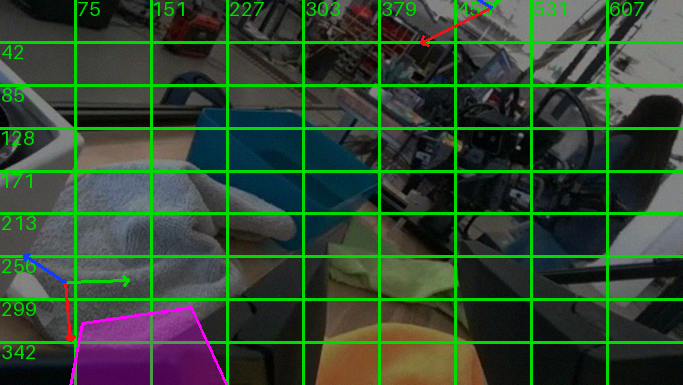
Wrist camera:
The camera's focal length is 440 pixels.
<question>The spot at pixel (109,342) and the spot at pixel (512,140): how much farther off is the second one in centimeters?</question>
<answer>33.7</answer>
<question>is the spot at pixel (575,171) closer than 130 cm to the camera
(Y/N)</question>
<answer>Y.</answer>
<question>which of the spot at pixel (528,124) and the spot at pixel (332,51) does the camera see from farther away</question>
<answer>spot at pixel (332,51)</answer>
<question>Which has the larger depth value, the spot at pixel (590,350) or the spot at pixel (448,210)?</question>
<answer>spot at pixel (448,210)</answer>
